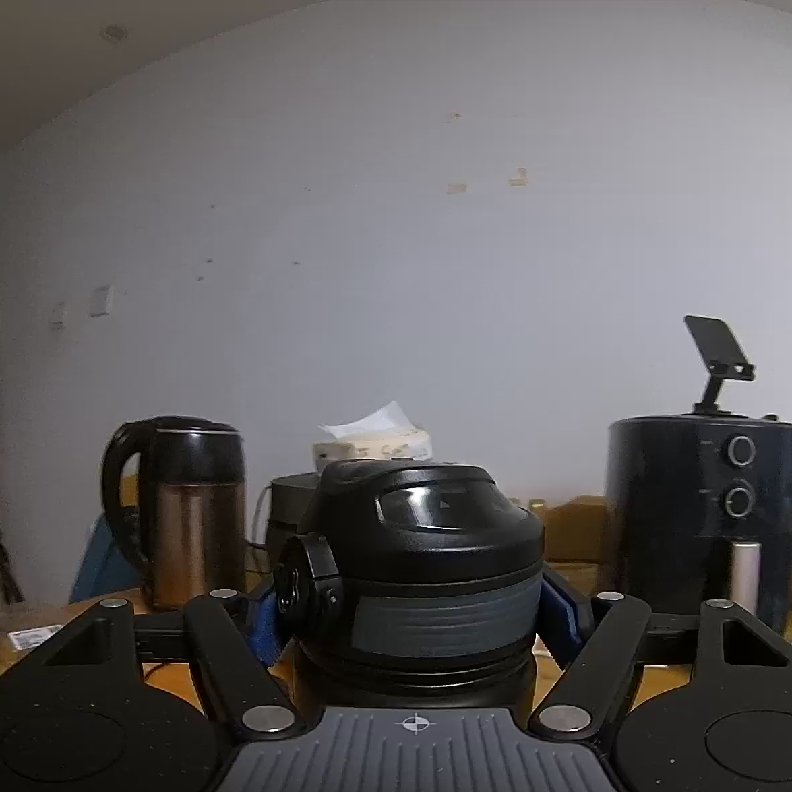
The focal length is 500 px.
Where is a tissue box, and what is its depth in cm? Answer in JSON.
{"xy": [371, 445], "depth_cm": 56.2}
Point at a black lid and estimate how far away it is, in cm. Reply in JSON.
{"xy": [405, 522], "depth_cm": 10.4}
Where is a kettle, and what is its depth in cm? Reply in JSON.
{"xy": [188, 552], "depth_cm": 58.8}
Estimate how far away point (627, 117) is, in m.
0.878
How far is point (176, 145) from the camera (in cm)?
115.3
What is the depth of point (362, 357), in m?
1.033
